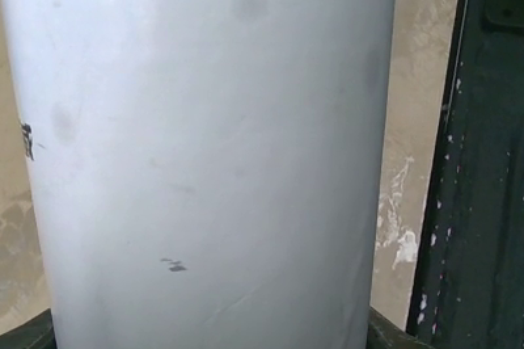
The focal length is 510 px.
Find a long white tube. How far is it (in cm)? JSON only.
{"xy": [198, 38], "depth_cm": 6.2}
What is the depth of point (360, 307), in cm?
8.9
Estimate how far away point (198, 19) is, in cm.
6.1
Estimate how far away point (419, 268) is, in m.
0.317
